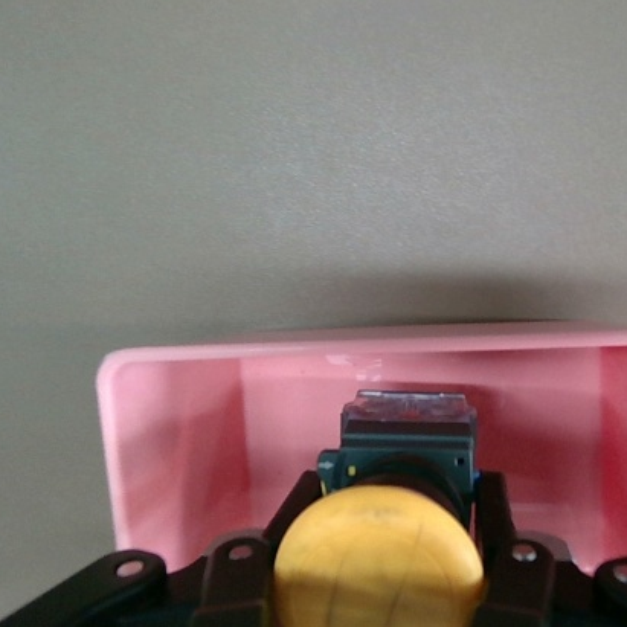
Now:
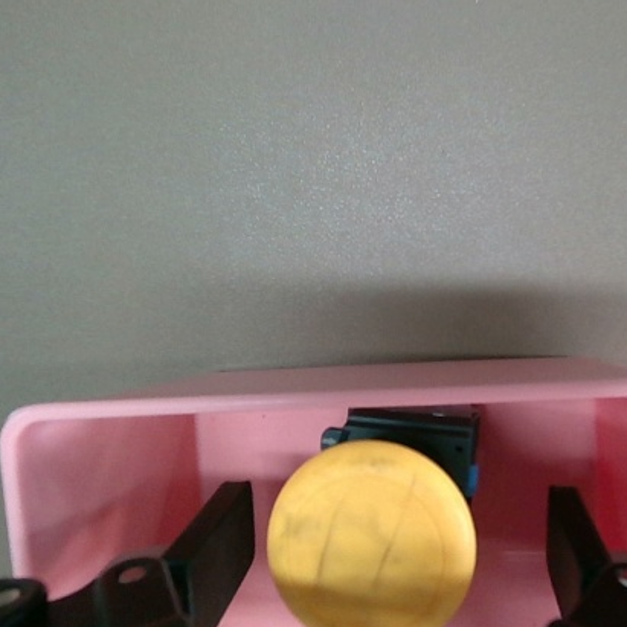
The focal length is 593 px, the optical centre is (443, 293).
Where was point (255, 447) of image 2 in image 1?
[294, 400]
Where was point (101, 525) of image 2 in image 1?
[173, 457]
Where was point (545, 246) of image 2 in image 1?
[557, 220]
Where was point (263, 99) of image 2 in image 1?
[302, 85]
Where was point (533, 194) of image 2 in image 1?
[546, 173]
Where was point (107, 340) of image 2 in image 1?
[161, 303]
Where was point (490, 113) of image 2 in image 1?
[508, 99]
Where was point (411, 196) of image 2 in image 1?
[436, 174]
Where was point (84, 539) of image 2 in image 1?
[161, 467]
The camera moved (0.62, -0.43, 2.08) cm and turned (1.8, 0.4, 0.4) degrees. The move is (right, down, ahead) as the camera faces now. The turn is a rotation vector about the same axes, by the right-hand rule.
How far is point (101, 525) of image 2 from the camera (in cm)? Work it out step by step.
Same point in image 1: (173, 457)
Lens distortion: small
With the camera's turn undone = (173, 457) rotated by (-1.8, -0.4, -0.4) degrees = (167, 480)
Disparity in x = 167 - 101 = 66 px
Pixels from centre = 167 - 443 = -276 px
Depth = (focal length · move right - pixels from centre · move ahead) / disparity = (593 · 0.62 - (-276) · 2.08) / 66 = (367.66 - (-574.08)) / 66 = 941.74 / 66 = 14.3 cm
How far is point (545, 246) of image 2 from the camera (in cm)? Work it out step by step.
Same point in image 1: (557, 220)
Lens distortion: small
With the camera's turn undone = (557, 220) rotated by (-1.8, -0.4, -0.4) degrees = (552, 238)
Disparity in y = 238 - 246 = -8 px, too small to triangulate
Depth ≈ 18.8 cm
